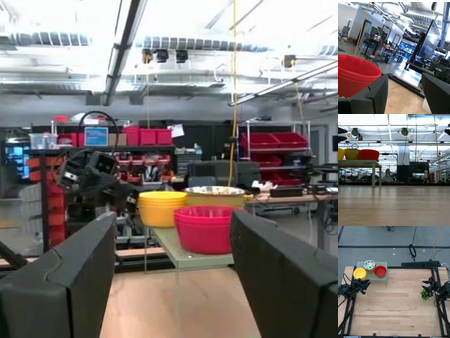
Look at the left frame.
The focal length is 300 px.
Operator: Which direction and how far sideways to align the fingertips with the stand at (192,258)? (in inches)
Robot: 2.6 in right
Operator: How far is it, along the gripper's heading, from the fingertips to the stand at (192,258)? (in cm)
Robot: About 28.0 cm
